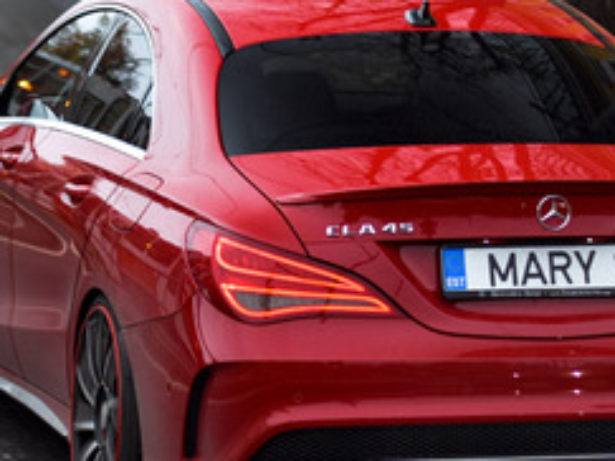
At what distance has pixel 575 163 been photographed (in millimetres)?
6600

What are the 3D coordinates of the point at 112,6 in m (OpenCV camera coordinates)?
(-0.52, -0.60, 7.90)

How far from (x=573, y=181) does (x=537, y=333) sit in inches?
13.9

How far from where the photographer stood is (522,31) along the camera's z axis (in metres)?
7.30

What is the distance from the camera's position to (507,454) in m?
6.36

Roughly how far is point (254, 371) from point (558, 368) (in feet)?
2.15

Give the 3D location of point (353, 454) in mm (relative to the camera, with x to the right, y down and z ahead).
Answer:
(98, 481, 6338)

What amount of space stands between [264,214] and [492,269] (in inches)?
20.0

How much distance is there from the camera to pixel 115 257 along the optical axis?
6.88 meters

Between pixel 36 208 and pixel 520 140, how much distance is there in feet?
4.97

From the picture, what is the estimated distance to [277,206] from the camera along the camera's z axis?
6426mm

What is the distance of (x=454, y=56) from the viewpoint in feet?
23.2

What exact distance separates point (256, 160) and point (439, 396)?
2.37 ft

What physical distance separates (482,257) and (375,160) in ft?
1.17

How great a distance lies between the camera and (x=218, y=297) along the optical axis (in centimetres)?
636

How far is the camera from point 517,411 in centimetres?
634

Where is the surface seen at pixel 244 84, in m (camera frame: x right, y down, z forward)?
(-0.15, -0.34, 6.95)

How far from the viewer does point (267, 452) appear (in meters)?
6.36
